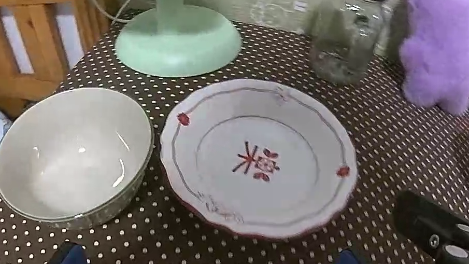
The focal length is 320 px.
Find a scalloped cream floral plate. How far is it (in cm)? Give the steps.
Pixel: (257, 156)
Opposite edges: (160, 151), (356, 165)
Apparent span = √((356 − 160)² + (165 − 151)²) = 196 px
Real span ≈ 17.1 cm
Distance = focal length × real span ÷ apparent span = 320 × 17.1 ÷ 196 = 27.9 cm
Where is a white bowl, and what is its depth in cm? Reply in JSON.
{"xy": [72, 159], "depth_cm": 26.1}
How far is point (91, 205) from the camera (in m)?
0.247
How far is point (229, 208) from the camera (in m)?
0.252
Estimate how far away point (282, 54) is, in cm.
42.0
